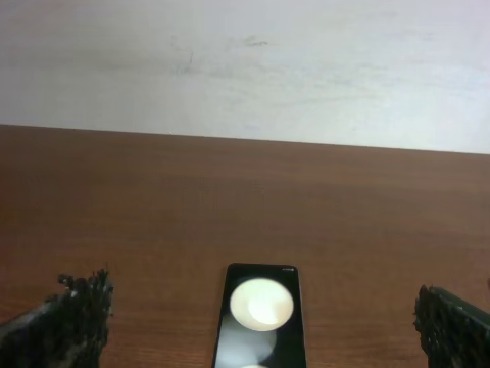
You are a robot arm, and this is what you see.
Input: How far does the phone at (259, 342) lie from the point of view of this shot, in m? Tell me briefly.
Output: Looks like 0.270 meters.
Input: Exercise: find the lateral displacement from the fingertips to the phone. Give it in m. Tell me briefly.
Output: 0.008 meters left to line up with the phone.
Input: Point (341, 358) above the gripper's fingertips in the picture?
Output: No.
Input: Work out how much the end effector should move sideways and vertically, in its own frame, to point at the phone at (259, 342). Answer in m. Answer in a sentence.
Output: The gripper should go 0.008 meters left and 0.163 meters down.
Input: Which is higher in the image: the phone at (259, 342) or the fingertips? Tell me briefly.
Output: In the image, the fingertips appear higher than the phone at (259, 342).
